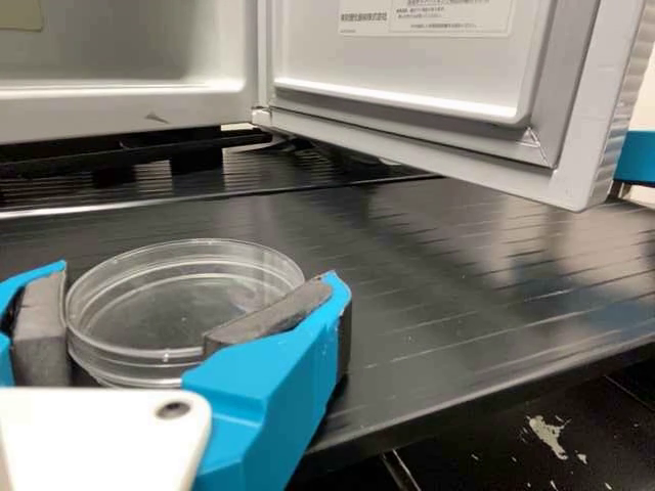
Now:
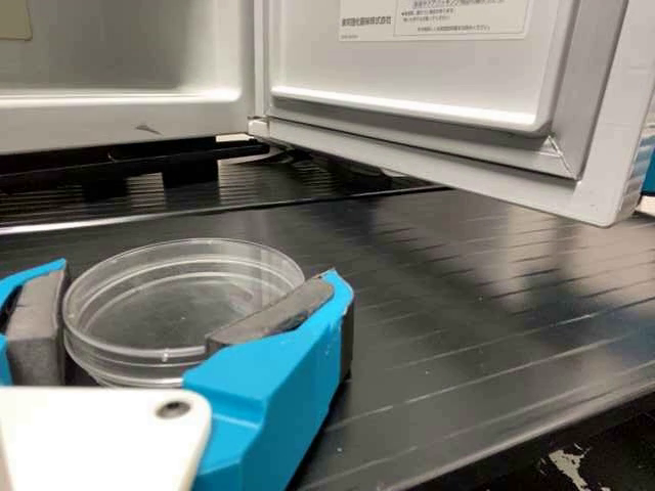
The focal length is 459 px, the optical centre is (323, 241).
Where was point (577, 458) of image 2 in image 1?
[557, 429]
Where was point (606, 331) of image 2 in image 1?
[575, 305]
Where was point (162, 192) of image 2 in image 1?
[170, 179]
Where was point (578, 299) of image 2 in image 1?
[556, 277]
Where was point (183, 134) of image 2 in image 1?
[190, 123]
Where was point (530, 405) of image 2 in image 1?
[500, 365]
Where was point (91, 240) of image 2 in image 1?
[107, 223]
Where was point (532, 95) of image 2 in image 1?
[514, 90]
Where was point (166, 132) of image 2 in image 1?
[173, 121]
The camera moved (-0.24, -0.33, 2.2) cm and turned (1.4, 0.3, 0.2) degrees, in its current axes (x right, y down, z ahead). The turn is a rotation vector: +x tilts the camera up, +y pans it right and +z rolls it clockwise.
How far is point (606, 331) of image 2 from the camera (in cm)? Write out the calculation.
In image 1: (575, 305)
Lens distortion: small
Without the rotation = (575, 305) rotated by (-1.4, -0.3, -0.2) degrees = (573, 315)
Parallax in x = 573 - 606 = -33 px
Pixels from centre = 573 - 323 = 250 px
Depth = (focal length * move right - pixels from centre * move ahead) / parallax = (459 * (-0.24) - 250 * 2.2) / (-33) = (-110.16 - 550) / (-33) = -660.16 / (-33) = 20.0 cm
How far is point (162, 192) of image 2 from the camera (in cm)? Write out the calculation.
In image 1: (170, 179)
Lens distortion: small
Without the rotation = (170, 179) rotated by (-1.4, -0.3, -0.2) degrees = (168, 191)
Parallax in x = 168 - 162 = 6 px, too small to triangulate
Depth by eye ~ 39.1 cm
